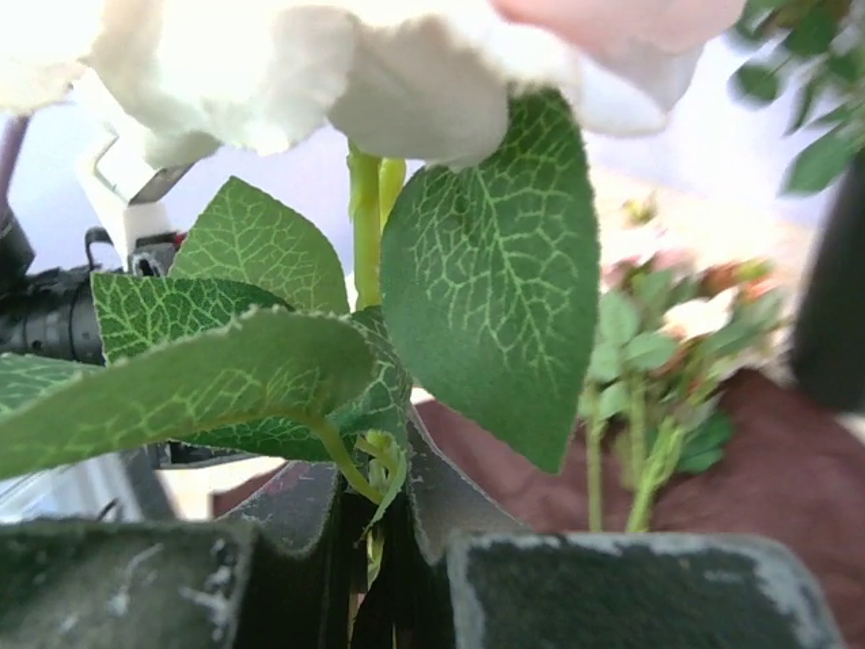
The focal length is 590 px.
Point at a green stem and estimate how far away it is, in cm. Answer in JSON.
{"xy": [319, 424], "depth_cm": 9.2}
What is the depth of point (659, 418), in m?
0.493
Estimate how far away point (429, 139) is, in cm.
6.7
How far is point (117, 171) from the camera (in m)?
0.273
